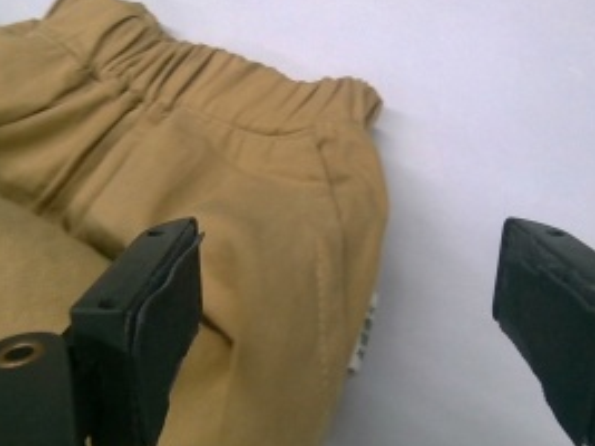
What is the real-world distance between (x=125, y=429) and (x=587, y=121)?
8.17 inches

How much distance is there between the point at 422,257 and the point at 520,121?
76 millimetres

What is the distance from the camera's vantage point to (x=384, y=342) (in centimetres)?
16.9

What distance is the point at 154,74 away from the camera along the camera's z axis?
0.732 feet

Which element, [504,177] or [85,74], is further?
[85,74]

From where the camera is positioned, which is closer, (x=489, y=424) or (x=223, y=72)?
(x=489, y=424)

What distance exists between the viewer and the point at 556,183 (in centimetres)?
18.7

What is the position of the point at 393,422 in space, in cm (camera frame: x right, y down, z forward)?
(3.1, 6.5, 15.8)

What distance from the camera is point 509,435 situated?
15.1 cm

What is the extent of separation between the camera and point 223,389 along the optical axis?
5.66 inches

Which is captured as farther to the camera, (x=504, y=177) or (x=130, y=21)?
(x=130, y=21)

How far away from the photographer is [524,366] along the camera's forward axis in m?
0.159

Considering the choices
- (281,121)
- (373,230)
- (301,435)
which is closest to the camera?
(301,435)

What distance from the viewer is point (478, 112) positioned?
8.14 inches

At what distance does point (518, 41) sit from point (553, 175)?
0.073m

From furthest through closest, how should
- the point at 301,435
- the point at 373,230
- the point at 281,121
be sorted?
the point at 281,121, the point at 373,230, the point at 301,435

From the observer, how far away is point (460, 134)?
203 millimetres

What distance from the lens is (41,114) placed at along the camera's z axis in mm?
206

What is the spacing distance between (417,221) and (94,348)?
144 mm

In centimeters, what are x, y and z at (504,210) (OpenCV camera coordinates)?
(8.0, -0.5, 18.5)

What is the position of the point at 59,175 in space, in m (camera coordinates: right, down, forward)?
(-0.097, -0.020, 0.199)

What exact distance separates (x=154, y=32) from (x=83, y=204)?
0.098m

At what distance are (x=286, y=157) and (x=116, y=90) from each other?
8.3cm
